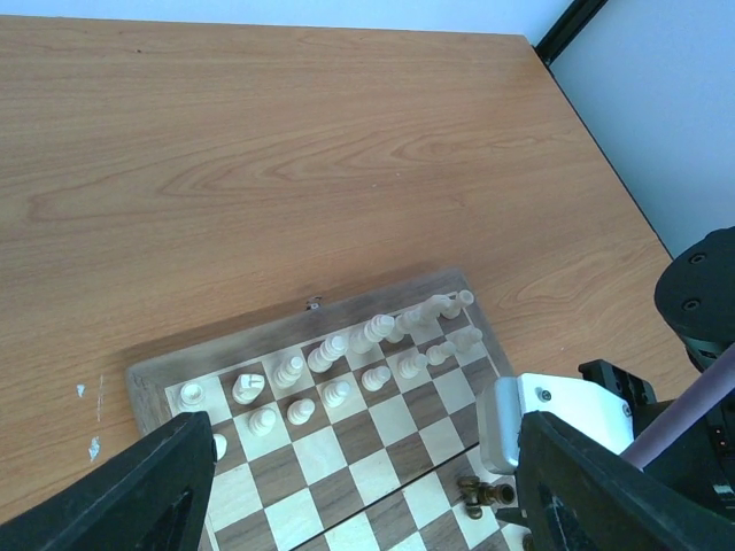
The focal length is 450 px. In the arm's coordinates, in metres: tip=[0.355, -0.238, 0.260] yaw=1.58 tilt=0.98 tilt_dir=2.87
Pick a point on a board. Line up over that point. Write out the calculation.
Board: at (287, 484)
Spot straight below the gripper: (229, 489)
Offset right in the image ≈ 0.036 m
Offset up in the image ≈ 0.004 m
Image right, in the arm's axes = (cos(yaw), sin(yaw)) = (cos(1.58), sin(1.58)) = (-0.009, 1.000)
Image up, in the arm's axes = (-sin(yaw), cos(yaw)) = (-1.000, -0.009)
Move = offset right · image right + offset up · image up = 0.036 · (-0.009, 1.000) + 0.004 · (-1.000, -0.009) = (-0.004, 0.036) m
New position = tip + move = (0.355, -0.238) + (-0.004, 0.036) = (0.351, -0.202) m
Length of the move = √((-0.004)² + 0.036²) = 0.036 m
Already lined up (within 0.02 m)? 0.036 ≥ 0.02, so no
